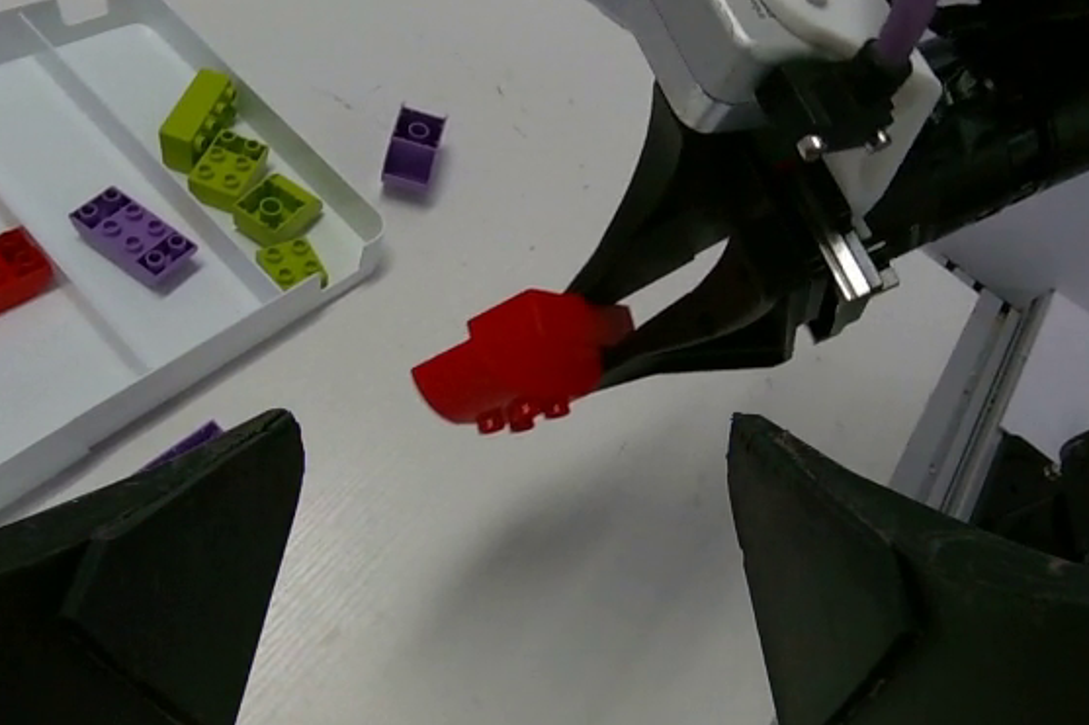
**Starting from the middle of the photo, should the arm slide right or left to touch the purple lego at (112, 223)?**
Left.

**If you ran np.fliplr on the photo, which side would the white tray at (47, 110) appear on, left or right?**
Right.

